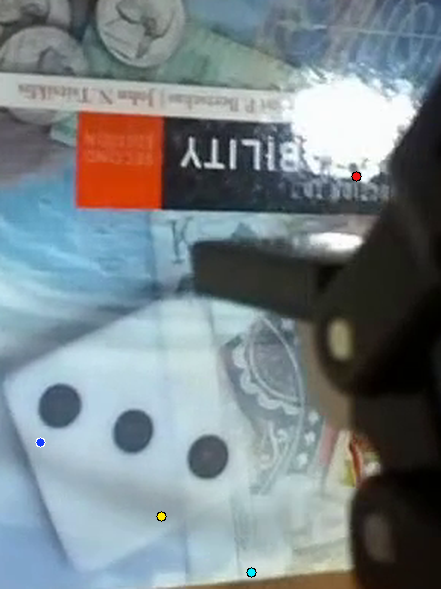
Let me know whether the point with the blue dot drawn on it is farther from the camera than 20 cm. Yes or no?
Yes
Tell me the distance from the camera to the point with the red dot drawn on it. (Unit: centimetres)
40.8 cm
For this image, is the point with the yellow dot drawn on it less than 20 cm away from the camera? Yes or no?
No
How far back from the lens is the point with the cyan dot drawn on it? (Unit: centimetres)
40.7 cm
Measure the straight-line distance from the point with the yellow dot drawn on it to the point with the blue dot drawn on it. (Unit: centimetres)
5.1 cm
